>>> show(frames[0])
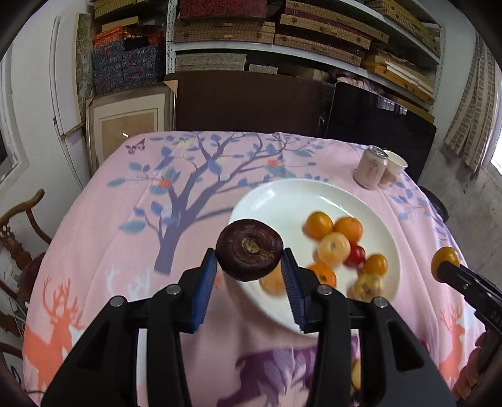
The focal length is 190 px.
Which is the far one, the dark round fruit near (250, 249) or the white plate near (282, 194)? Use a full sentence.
Between the dark round fruit near (250, 249) and the white plate near (282, 194), the object deeper in the scene is the white plate.

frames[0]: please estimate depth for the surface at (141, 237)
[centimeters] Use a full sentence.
The distance between the lens and the surface at (141, 237) is 24.6 cm.

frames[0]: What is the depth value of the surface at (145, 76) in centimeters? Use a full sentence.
The camera is separated from the surface at (145, 76) by 85.6 cm.

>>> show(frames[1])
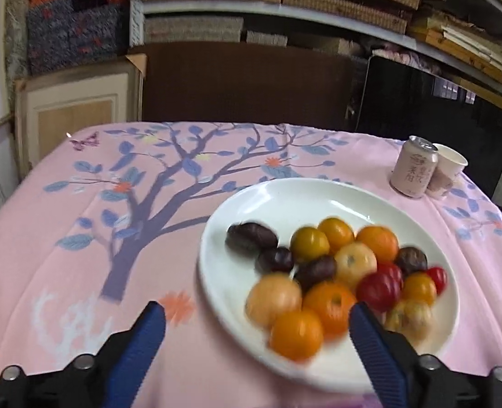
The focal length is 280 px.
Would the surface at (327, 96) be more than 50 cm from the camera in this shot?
yes

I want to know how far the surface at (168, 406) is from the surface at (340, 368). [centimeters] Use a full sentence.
Measured point to point, the surface at (168, 406) and the surface at (340, 368) are 13.0 cm apart.

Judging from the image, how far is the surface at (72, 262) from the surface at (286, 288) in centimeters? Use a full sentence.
The surface at (286, 288) lies at a distance from the surface at (72, 262) of about 21.2 cm.

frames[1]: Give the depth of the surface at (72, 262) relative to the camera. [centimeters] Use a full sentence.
Measured from the camera, the surface at (72, 262) is 24.0 cm away.

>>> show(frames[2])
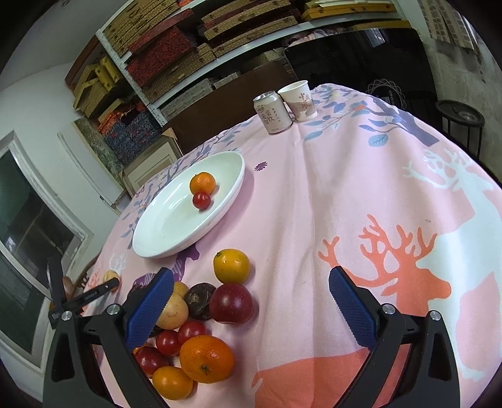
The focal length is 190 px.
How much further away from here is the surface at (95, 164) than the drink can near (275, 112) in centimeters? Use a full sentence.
Measured from the camera, the surface at (95, 164) sits behind the drink can near (275, 112) by 79.1 cm.

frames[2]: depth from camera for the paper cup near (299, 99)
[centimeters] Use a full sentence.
Relative to the camera, the paper cup near (299, 99) sits at a depth of 35.1 cm.

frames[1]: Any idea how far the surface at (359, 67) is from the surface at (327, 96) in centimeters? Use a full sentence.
The distance of the surface at (359, 67) from the surface at (327, 96) is about 19.3 cm.

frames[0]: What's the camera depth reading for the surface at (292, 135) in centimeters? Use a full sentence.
Looking through the camera, the surface at (292, 135) is about 53.6 cm away.

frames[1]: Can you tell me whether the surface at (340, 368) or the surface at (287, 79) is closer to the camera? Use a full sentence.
Comparing the surface at (340, 368) with the surface at (287, 79), the nearer to the camera is the surface at (340, 368).

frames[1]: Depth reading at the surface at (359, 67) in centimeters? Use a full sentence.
Looking through the camera, the surface at (359, 67) is about 99.2 cm away.

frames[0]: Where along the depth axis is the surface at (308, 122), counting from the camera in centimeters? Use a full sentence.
The z-distance from the camera to the surface at (308, 122) is 102.0 cm.

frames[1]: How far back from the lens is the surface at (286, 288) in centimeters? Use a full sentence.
Along the camera's viewing axis, the surface at (286, 288) is 20.0 cm out.

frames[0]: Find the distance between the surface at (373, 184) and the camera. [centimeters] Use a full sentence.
The distance from the camera to the surface at (373, 184) is 38.1 cm.

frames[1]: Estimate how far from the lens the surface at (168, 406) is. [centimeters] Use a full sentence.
The z-distance from the camera to the surface at (168, 406) is 15.0 cm.

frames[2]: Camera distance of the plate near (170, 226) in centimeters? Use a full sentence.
The plate near (170, 226) appears at a camera distance of 34.1 cm.

